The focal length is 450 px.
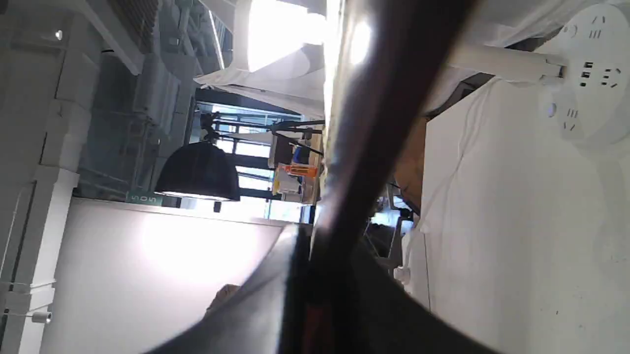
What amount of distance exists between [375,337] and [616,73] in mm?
453

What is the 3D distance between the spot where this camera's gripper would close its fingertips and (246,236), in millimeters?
4281

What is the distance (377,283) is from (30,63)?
4.737 metres

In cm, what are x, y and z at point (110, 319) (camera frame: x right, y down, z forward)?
(-173.9, 139.4, 375.0)

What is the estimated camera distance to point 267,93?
3.062m

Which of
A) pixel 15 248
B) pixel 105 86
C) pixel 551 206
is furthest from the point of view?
pixel 105 86

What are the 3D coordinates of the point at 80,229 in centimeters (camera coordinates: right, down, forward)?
(-218.0, 70.9, 410.2)

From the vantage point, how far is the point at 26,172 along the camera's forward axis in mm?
3719

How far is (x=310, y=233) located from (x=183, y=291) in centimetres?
417.3

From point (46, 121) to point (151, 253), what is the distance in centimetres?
145.7

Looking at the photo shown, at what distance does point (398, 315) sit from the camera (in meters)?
0.073

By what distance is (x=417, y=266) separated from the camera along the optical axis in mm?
888

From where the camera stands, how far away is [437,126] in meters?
0.952

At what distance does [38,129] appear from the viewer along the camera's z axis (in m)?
3.827

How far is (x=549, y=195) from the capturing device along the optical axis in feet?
1.788

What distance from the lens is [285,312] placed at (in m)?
0.073

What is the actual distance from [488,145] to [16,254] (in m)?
3.987

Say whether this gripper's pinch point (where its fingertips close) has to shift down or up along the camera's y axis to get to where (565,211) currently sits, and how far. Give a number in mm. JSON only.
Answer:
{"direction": "down", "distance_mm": 37}

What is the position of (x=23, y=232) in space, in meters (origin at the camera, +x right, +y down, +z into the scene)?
(-2.377, 0.644, 3.608)

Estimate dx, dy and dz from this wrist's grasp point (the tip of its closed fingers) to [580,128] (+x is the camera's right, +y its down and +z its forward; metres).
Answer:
(0.264, -0.053, 0.336)

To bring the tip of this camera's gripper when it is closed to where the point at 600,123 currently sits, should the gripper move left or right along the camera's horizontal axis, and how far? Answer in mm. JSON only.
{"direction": "right", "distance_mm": 268}

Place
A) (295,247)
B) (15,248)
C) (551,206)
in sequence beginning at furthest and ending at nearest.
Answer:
(15,248) → (551,206) → (295,247)

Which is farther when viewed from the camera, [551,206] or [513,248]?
[513,248]

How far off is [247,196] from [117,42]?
201.3 cm

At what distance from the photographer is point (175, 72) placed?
610.6cm

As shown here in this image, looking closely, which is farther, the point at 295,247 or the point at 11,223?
the point at 11,223
